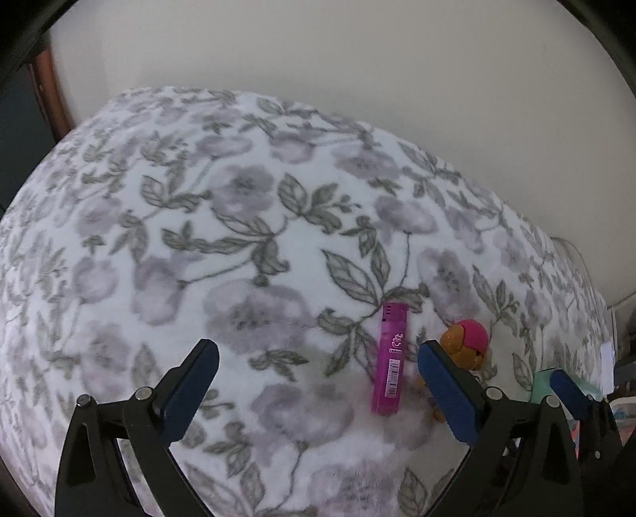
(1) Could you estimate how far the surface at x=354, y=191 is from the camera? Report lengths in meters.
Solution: 0.226 m
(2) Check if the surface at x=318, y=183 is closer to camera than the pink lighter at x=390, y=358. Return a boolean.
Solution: false
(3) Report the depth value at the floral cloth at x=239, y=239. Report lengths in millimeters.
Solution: 188 mm
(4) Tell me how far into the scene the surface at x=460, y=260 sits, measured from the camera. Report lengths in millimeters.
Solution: 211 mm
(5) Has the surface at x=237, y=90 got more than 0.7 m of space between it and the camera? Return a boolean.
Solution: false
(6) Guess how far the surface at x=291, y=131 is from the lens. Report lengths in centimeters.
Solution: 25.8 cm
